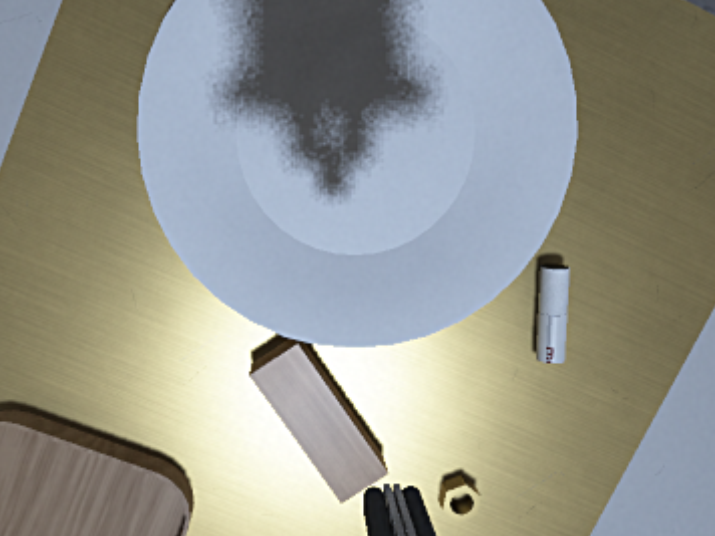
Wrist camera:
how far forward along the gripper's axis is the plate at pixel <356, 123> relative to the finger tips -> approximately 159 mm
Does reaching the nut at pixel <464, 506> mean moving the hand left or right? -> right
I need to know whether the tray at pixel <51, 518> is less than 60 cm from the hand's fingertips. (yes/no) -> yes
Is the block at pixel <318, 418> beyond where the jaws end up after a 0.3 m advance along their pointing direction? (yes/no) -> no
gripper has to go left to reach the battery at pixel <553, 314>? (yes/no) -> no
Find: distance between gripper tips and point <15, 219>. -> approximately 239 mm
